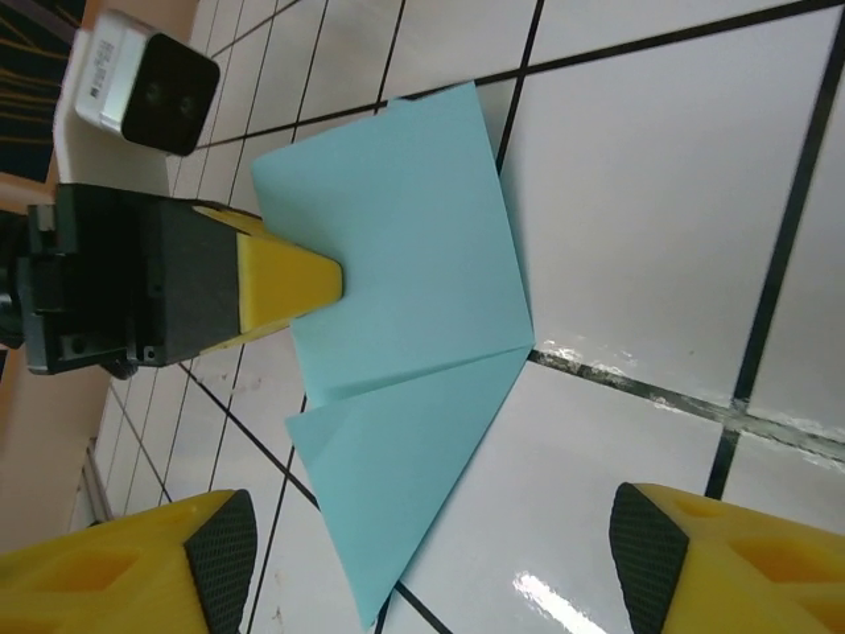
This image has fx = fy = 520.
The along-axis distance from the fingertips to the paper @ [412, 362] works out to 3.8 in.
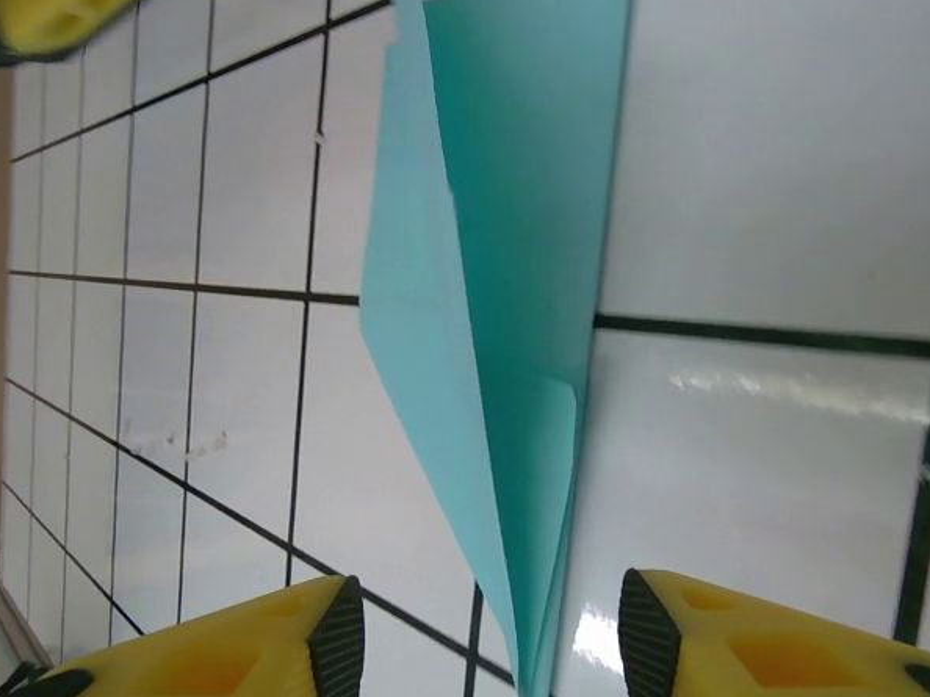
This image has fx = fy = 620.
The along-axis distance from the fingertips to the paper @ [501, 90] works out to 4.8 in.
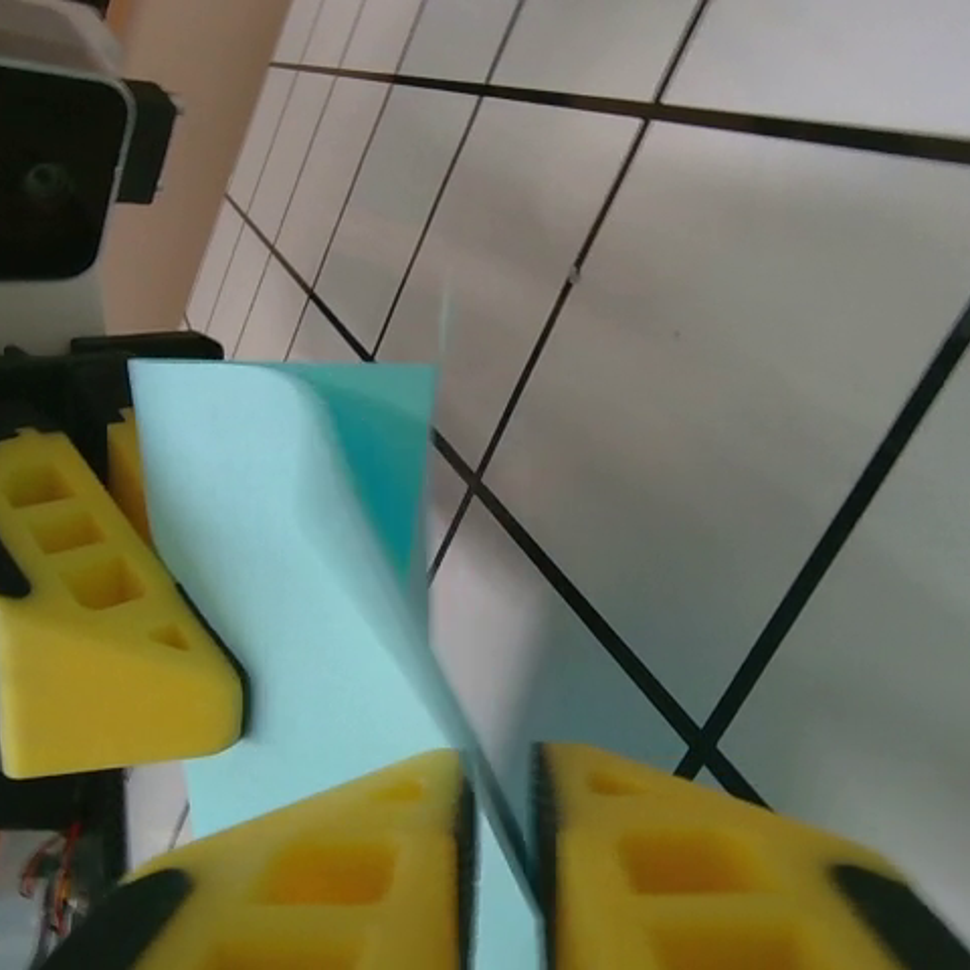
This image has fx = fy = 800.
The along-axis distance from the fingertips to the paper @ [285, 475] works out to 1.2 in.
